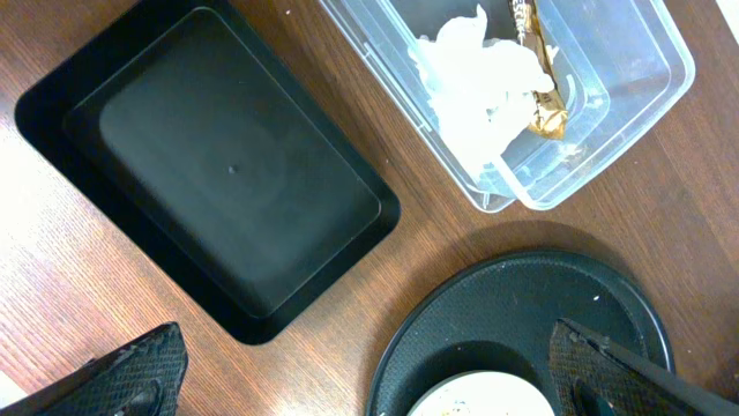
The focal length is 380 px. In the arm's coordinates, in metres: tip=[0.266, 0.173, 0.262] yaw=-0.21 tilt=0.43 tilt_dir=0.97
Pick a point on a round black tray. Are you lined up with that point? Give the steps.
Round black tray: at (478, 327)
Where the gripper would land: (320, 228)
Gap right in the picture ~ 0.166 m
Gap up in the picture ~ -0.108 m
Picture right, in the arm's axes = (cos(yaw), sin(yaw)) = (cos(-0.21), sin(-0.21)) = (0.978, -0.208)
Picture up, in the arm's axes = (-sin(yaw), cos(yaw)) = (0.208, 0.978)
Move = gap right * picture right + gap up * picture up = 0.166 * (0.978, -0.208) + (-0.108) * (0.208, 0.978) = (0.140, -0.140) m
Target = tip + move = (0.266, 0.173) + (0.140, -0.140) = (0.406, 0.033) m
Length of the move = sqrt(0.140**2 + (-0.140)**2) = 0.198 m
Lined up (within 0.02 m)? 0.198 >= 0.02, so no
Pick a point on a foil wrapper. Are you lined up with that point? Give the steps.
Foil wrapper: at (547, 125)
Where the gripper would land: (320, 228)
Gap right in the picture ~ 0.220 m
Gap up in the picture ~ 0.102 m
Picture right, in the arm's axes = (cos(yaw), sin(yaw)) = (cos(-0.21), sin(-0.21)) = (0.978, -0.208)
Picture up, in the arm's axes = (-sin(yaw), cos(yaw)) = (0.208, 0.978)
Move = gap right * picture right + gap up * picture up = 0.220 * (0.978, -0.208) + 0.102 * (0.208, 0.978) = (0.236, 0.054) m
Target = tip + move = (0.266, 0.173) + (0.236, 0.054) = (0.502, 0.227) m
Length of the move = sqrt(0.236**2 + 0.054**2) = 0.242 m
Lined up (within 0.02 m)? 0.242 >= 0.02, so no
